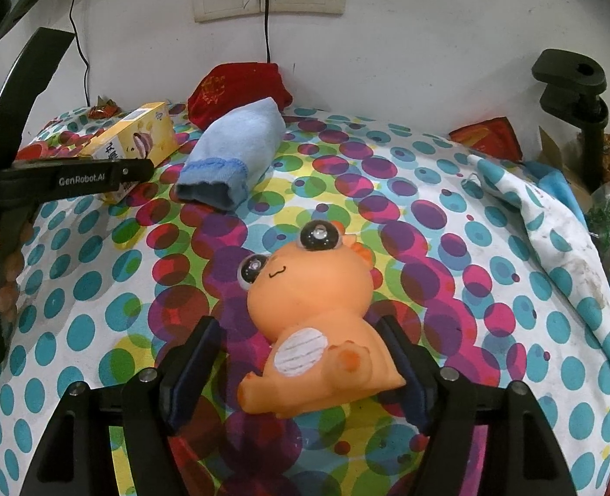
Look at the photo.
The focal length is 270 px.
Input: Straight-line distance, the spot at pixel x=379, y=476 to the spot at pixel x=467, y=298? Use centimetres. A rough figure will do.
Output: 11cm
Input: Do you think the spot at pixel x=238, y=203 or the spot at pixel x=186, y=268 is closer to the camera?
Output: the spot at pixel x=186, y=268
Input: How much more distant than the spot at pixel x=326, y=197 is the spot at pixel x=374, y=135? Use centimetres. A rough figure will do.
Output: 6cm
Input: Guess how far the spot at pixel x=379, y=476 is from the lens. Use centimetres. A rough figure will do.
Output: 8cm
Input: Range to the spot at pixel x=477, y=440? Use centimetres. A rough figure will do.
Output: 8cm
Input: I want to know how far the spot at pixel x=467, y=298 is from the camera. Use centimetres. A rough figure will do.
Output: 13cm
